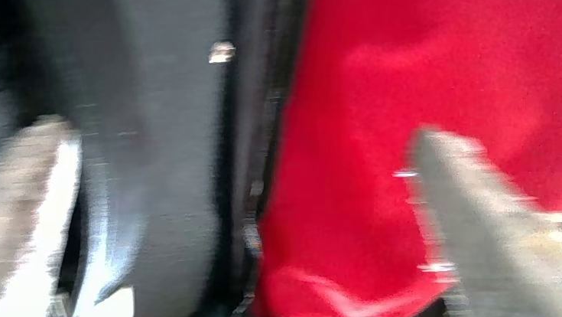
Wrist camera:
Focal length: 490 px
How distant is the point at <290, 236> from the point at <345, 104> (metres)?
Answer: Around 0.068 m, point to point.
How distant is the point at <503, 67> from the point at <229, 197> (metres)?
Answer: Around 0.133 m, point to point.
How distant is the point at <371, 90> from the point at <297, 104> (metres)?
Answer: Around 0.031 m, point to point.
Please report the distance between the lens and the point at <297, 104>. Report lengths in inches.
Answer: I'd say 8.6 in.
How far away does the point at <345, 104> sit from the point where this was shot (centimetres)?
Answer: It's about 21.9 cm away.
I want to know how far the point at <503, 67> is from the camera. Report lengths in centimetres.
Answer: Maybe 23.1 cm.
